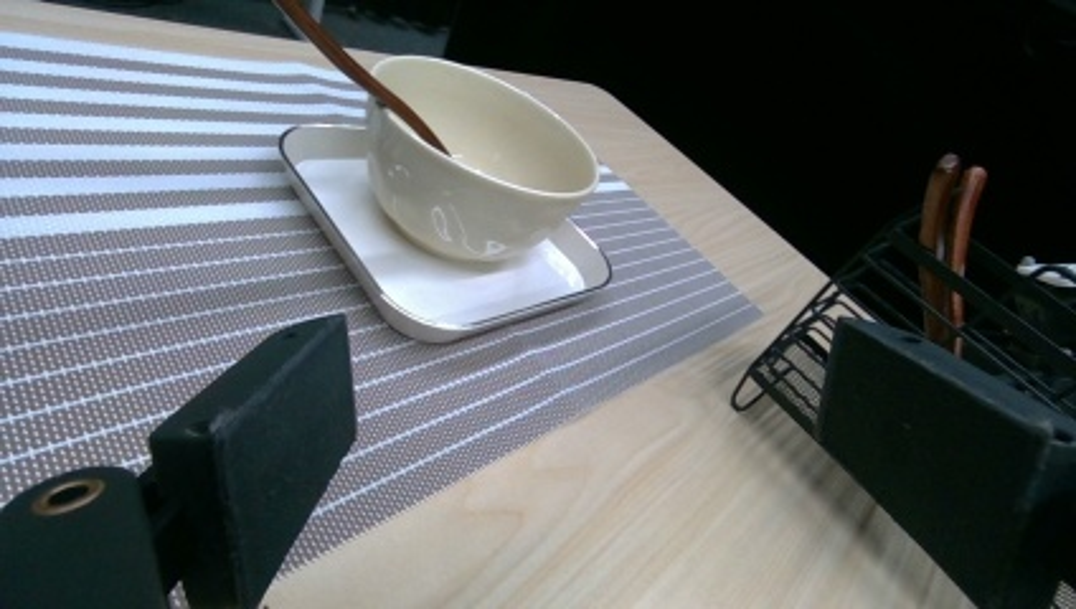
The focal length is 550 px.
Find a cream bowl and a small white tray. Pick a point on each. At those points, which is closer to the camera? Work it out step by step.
Cream bowl: pixel (480, 201), depth: about 24.0 cm
Small white tray: pixel (442, 298), depth: about 26.6 cm
Comparison: 24.0 < 26.6
Closer: cream bowl
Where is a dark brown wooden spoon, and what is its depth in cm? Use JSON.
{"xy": [387, 95], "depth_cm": 23.2}
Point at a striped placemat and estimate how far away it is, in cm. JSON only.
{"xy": [168, 260], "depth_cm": 21.6}
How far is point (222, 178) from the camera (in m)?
0.26
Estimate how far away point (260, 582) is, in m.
0.07
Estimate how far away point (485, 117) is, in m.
0.32
